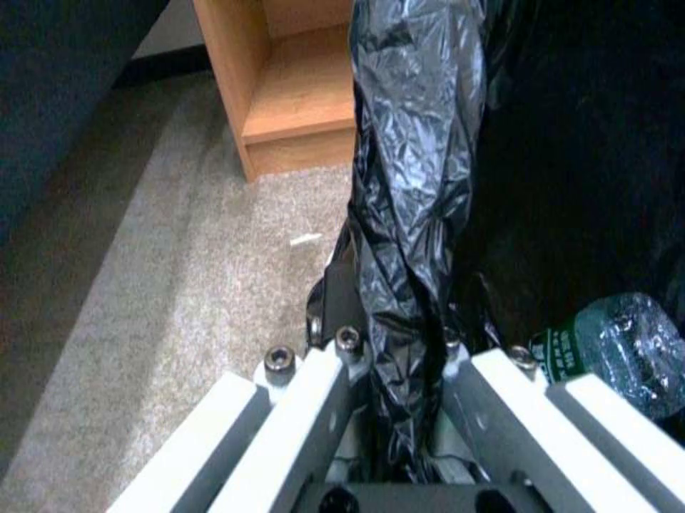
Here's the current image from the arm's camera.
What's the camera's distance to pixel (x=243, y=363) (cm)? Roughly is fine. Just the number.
44
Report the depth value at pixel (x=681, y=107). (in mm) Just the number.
154
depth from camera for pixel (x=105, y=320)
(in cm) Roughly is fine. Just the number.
51
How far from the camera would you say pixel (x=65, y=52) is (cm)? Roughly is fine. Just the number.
38
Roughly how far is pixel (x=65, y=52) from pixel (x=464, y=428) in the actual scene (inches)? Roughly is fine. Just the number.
19
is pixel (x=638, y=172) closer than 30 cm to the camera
yes
